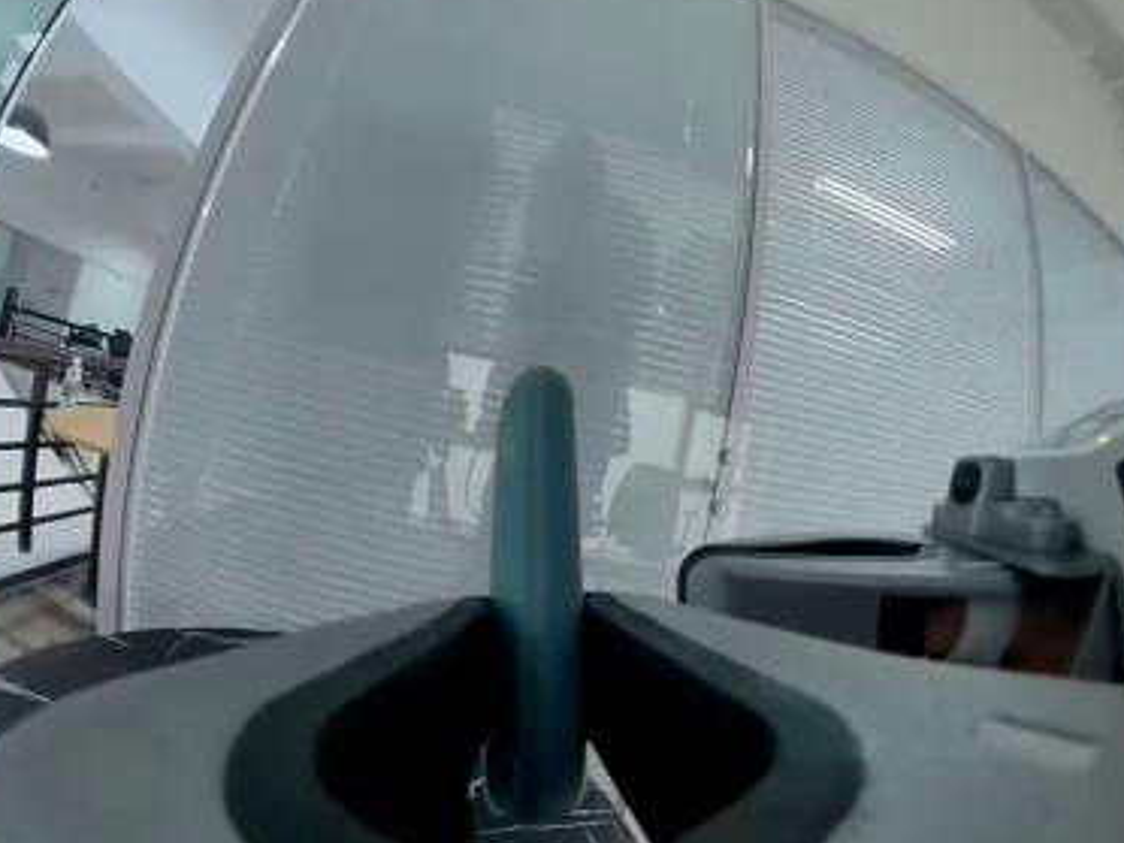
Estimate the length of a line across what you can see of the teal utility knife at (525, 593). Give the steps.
True size ≈ 2.3 cm
Opposite edges: (490, 593), (581, 593)
Size in pixels = 581 - 490 = 91 px
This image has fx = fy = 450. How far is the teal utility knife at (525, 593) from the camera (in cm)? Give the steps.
Distance from the camera = focal length · true size / size in pixels = 450 · 2.3 / 91 = 11.4 cm
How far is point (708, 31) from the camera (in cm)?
92.8
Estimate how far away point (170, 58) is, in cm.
128.0
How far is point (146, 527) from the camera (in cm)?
70.1
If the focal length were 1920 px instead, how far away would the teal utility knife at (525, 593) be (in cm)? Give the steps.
Distance from the camera = focal length · true size / size in pixels = 1920 · 2.3 / 91 = 48.5 cm
